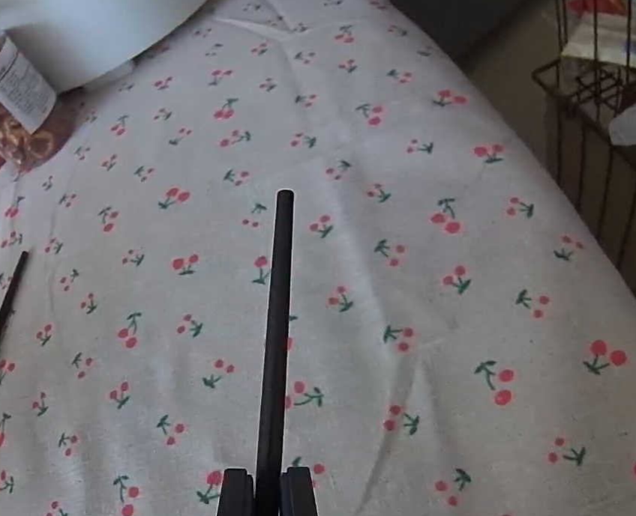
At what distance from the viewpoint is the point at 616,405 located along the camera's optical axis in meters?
0.168

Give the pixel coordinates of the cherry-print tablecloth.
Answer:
[454,354]

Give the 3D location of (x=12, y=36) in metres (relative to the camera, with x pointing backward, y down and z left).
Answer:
(-0.298, -0.152, 0.191)

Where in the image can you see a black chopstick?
(277, 317)

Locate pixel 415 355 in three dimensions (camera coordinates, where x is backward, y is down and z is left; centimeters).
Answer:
(-20.3, 3.6, -3.7)

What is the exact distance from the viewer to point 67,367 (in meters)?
0.242

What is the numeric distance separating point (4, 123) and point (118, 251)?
0.434 feet

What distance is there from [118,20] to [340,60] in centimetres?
15.0

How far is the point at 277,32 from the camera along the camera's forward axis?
34.6 centimetres

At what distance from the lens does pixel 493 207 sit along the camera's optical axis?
23.0cm

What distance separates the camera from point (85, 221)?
29.6 centimetres

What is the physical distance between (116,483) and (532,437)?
16.3 centimetres

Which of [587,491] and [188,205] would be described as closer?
[587,491]

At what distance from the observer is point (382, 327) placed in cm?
21.3

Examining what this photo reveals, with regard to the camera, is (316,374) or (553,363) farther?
(316,374)

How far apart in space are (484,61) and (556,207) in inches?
22.56

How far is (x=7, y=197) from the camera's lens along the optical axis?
33.2cm

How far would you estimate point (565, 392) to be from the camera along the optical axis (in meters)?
0.176

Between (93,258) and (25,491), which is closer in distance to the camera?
(25,491)
